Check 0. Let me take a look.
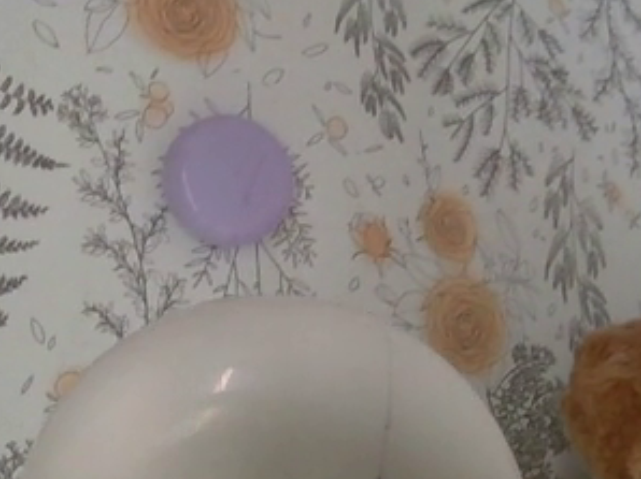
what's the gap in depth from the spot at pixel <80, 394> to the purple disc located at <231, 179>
22.9 cm
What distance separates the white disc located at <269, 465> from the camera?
7.1 cm
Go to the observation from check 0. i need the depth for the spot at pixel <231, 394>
7.2 cm
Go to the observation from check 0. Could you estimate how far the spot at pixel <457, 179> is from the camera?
37.5 cm
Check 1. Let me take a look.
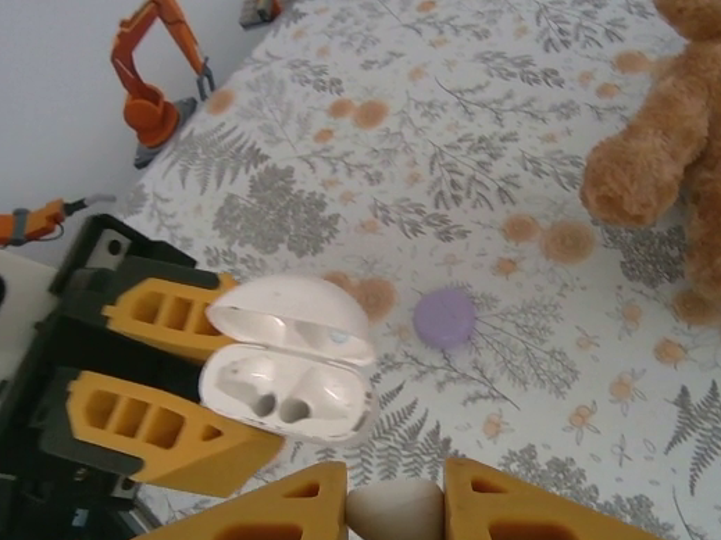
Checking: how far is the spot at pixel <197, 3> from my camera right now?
73.2 cm
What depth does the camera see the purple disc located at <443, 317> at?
42.9 cm
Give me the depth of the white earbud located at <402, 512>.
8.2 cm
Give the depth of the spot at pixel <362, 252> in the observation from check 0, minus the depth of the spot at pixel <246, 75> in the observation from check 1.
-36.0 cm
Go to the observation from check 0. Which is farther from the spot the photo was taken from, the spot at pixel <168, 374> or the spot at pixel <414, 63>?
the spot at pixel <414, 63>
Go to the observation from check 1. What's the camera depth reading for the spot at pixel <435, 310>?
43.5 cm
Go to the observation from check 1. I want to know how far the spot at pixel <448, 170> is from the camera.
52.0 cm
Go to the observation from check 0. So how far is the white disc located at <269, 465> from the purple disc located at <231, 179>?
24.0 cm
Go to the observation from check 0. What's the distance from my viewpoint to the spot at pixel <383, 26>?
37.7 cm
